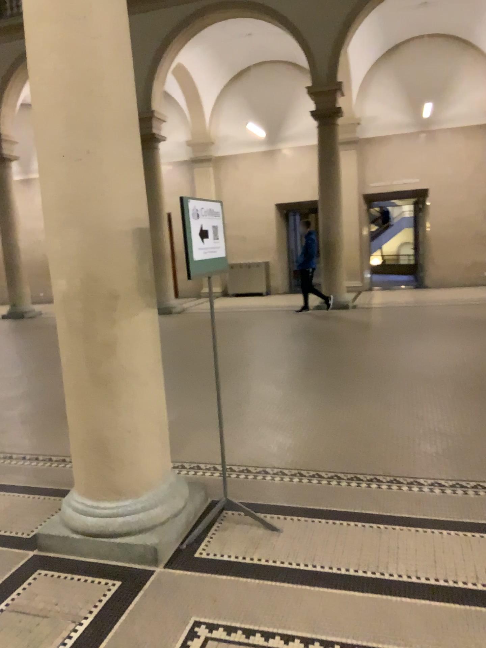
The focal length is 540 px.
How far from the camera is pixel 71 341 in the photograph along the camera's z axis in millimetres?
2797

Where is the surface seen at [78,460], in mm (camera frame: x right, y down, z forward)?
(-856, 753, 2838)

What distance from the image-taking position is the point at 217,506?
328cm

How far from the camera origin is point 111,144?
2.65 metres

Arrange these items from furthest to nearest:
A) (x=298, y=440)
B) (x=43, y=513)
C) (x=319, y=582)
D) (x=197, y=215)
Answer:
(x=298, y=440), (x=43, y=513), (x=197, y=215), (x=319, y=582)

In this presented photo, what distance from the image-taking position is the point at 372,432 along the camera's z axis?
4.31 metres

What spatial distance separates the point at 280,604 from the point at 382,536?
2.48 ft

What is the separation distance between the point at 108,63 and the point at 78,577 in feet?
8.18

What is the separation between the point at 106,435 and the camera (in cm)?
281

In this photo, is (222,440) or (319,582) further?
(222,440)

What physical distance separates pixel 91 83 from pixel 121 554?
2.34m

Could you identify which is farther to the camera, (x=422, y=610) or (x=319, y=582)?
(x=319, y=582)

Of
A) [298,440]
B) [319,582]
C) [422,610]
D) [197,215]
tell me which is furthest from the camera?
[298,440]

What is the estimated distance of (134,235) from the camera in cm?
276

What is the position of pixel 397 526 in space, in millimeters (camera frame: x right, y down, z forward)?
(842, 1135, 2932)

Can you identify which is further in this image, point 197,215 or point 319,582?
point 197,215

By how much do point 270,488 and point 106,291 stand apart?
169cm

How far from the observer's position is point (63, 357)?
286 cm

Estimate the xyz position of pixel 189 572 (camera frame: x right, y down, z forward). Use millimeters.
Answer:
(-251, 1232, 2615)

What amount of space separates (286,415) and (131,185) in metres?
2.82

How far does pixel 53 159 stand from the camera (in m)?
2.64

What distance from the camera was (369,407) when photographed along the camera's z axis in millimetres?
4875

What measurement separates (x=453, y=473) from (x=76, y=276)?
2.63 m
